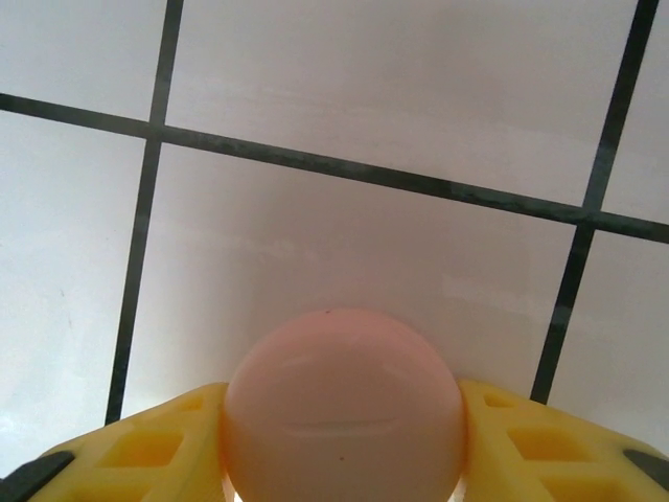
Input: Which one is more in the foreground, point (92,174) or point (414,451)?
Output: Point (414,451) is the nearer one.
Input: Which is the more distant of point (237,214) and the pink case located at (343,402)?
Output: It would be point (237,214).
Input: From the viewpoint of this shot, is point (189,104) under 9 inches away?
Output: Yes
